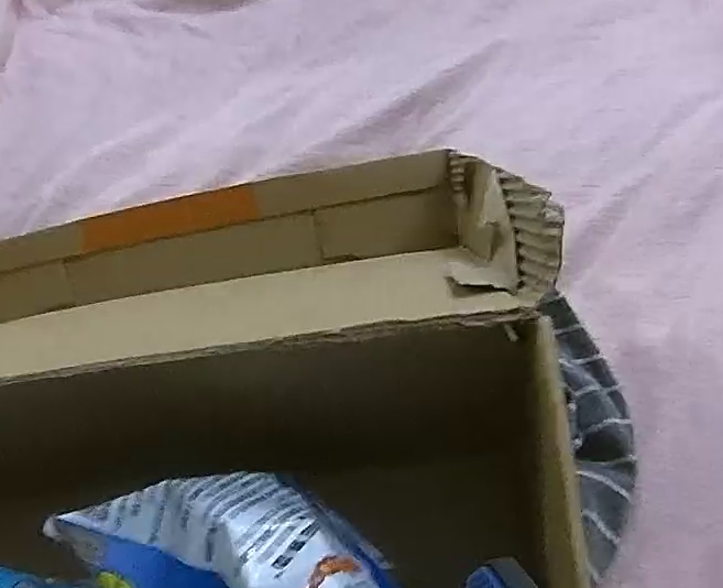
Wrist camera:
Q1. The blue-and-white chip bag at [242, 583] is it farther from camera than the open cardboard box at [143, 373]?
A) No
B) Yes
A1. A)

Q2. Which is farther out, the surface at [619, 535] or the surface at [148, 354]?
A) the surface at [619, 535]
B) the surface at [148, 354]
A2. A)

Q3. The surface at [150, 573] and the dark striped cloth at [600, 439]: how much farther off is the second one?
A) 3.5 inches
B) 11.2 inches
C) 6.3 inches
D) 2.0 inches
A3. A)

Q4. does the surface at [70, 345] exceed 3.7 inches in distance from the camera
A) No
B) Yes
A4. B)

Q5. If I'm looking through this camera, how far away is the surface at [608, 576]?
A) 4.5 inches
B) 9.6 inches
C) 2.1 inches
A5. B)

